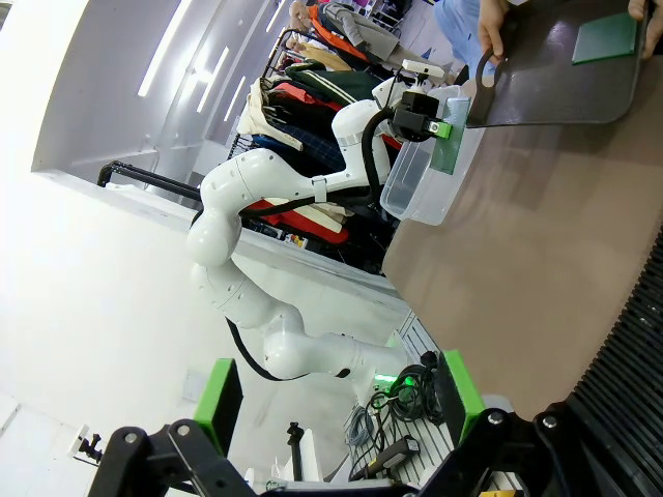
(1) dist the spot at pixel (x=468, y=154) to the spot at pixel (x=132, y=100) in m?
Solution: 2.98 metres
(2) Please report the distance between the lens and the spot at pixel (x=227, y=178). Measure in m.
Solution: 0.71 metres
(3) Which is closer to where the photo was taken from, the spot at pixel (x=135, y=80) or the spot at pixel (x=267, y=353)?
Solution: the spot at pixel (x=267, y=353)
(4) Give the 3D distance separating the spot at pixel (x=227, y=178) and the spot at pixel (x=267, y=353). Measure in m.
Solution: 0.43 metres
